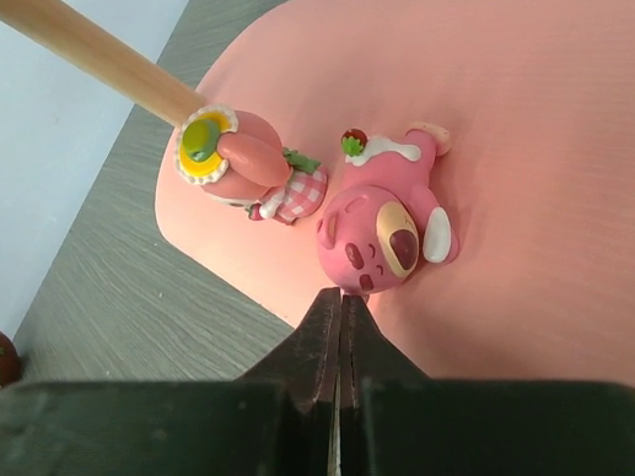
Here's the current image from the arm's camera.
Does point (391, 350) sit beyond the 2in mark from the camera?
Yes

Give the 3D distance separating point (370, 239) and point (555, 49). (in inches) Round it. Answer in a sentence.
The segment joining point (370, 239) and point (555, 49) has a length of 4in.

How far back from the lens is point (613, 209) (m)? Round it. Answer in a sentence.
Seen from the camera, point (613, 209) lies at a depth of 0.12m.

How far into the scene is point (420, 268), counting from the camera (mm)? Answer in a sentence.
From the viewpoint of this photo, point (420, 268) is 159mm away.

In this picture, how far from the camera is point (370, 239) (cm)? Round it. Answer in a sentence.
From the lens, point (370, 239) is about 14cm away.

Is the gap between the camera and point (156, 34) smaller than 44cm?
No

